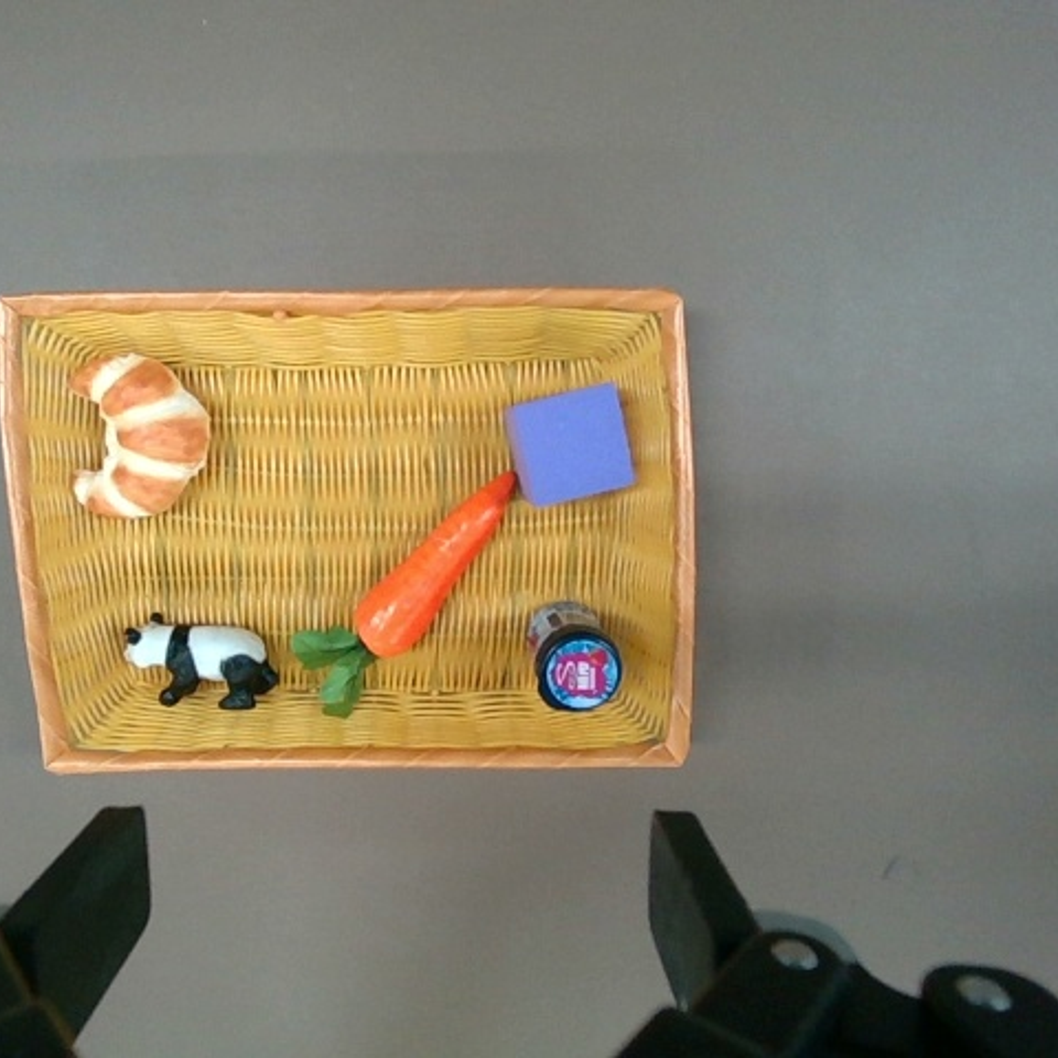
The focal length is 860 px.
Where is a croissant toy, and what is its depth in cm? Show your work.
Location: (159, 424)
Endpoints: (138, 355), (142, 516)
Size in pixels = sqrt((142 - 138)**2 + (516 - 355)**2) = 161 px
Actual size ~ 9.6 cm
Distance from the camera = focal length * actual size / size in pixels = 860 * 9.6 / 161 = 51.3 cm
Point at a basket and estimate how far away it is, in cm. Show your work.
Location: (353, 406)
Endpoints: (14, 533), (693, 525)
Size in pixels = sqrt((693 - 14)**2 + (533 - 525)**2) = 679 px
Actual size ~ 39.6 cm
Distance from the camera = focal length * actual size / size in pixels = 860 * 39.6 / 679 = 50.2 cm
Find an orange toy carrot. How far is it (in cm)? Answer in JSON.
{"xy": [393, 616], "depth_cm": 52.2}
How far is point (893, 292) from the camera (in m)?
0.55
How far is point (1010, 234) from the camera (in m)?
0.54
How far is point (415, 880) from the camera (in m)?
0.59
